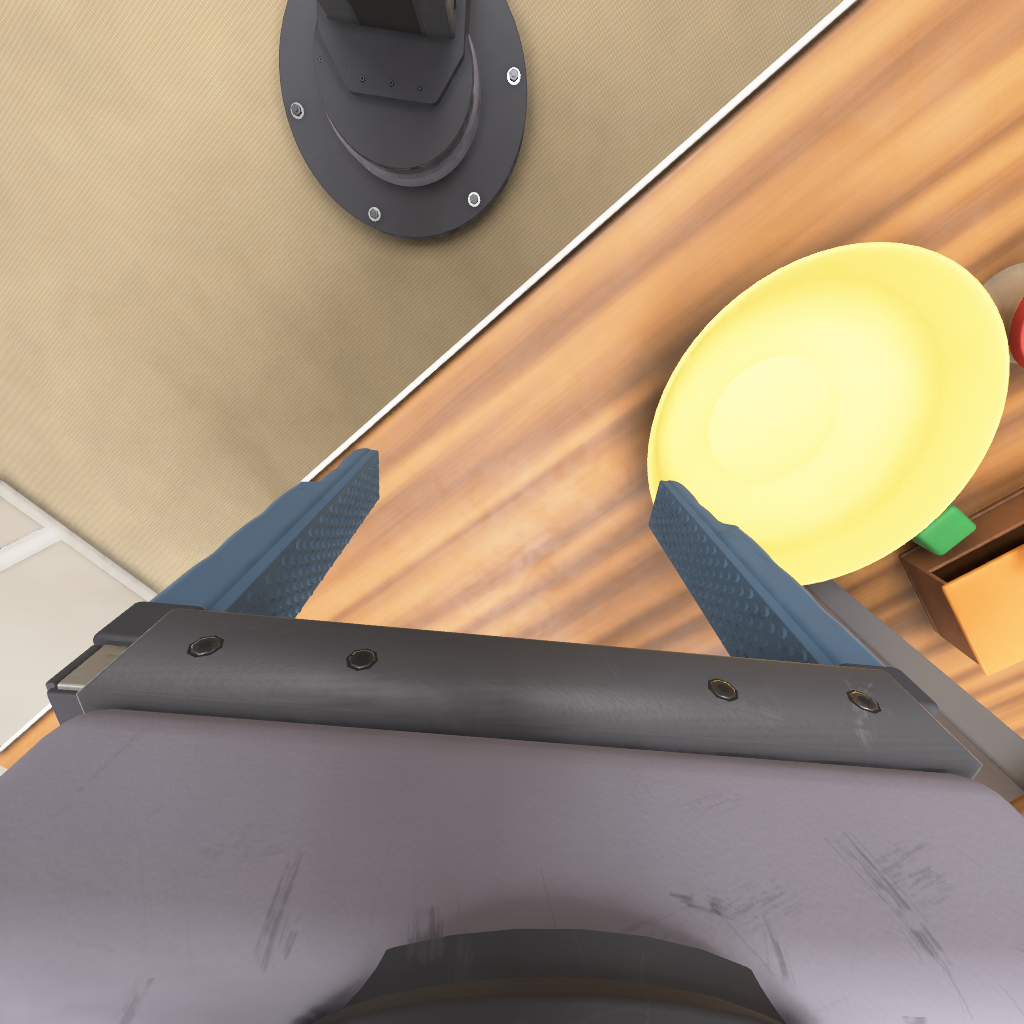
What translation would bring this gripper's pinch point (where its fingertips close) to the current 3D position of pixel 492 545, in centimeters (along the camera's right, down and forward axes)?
(-2.3, 4.5, 24.6)

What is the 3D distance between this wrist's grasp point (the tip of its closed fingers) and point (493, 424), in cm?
20.7

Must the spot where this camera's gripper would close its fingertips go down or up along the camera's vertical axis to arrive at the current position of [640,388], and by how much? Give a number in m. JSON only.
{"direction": "up", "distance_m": 0.098}

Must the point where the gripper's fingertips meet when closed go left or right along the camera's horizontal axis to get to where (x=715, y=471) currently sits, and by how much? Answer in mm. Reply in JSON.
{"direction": "right", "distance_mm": 186}

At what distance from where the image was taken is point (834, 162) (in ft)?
1.064

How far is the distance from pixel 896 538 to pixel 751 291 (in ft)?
0.822

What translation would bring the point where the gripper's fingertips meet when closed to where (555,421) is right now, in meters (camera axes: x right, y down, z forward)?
(0.036, -0.071, 0.193)

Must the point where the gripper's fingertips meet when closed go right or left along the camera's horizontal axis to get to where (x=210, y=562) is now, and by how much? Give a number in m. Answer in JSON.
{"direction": "left", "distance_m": 0.076}

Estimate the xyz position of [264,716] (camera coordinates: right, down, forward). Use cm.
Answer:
(-3.4, 2.8, 6.1)

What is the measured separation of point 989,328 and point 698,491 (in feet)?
0.711

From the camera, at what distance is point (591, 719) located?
0.065 metres

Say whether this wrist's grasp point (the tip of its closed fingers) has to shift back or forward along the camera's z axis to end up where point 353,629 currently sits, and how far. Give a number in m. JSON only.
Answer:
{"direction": "back", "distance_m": 0.132}

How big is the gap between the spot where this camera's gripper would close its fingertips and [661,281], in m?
0.256

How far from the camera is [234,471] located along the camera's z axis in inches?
48.67

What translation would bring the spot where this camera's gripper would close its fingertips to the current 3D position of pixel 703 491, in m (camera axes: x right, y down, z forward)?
(0.175, -0.008, 0.204)

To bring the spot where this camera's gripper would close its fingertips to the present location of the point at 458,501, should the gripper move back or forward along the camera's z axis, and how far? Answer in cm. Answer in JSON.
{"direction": "forward", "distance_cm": 22.5}

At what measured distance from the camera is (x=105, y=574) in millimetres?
1302

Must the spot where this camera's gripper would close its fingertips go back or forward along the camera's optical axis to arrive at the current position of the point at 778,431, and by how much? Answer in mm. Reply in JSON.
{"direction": "forward", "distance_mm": 192}

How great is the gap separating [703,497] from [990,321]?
0.218 meters

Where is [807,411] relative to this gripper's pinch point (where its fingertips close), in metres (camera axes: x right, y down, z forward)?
(0.258, -0.078, 0.185)
